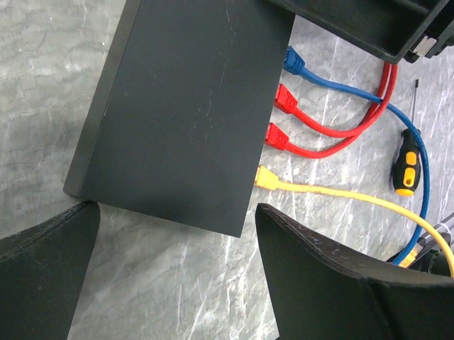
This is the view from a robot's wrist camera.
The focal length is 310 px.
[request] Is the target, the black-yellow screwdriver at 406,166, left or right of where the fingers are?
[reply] It's right for the black-yellow screwdriver at 406,166.
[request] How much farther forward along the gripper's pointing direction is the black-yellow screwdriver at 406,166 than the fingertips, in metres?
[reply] Close to 0.145 metres.
